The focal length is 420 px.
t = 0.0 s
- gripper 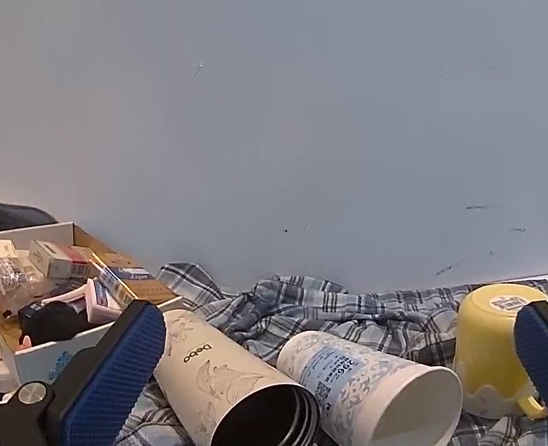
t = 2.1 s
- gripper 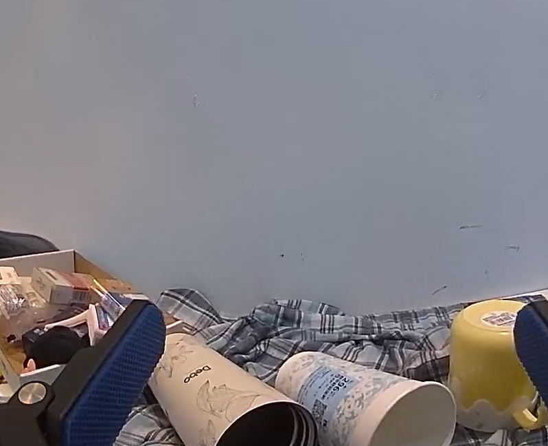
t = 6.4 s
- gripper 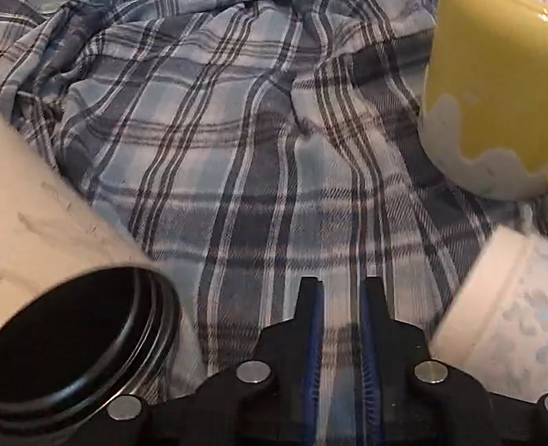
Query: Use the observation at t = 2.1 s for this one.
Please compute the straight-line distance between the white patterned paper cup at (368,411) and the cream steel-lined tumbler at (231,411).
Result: 8.4 cm
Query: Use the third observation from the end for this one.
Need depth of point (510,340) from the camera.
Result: 26.5 cm
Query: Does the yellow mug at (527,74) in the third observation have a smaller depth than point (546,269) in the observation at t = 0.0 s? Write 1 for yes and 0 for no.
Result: 1
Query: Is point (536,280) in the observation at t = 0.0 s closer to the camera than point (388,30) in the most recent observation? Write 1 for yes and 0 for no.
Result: 0
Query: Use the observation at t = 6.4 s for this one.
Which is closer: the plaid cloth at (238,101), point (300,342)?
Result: Point (300,342)
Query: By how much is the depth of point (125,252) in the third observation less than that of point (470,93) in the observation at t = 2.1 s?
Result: 38.2 cm
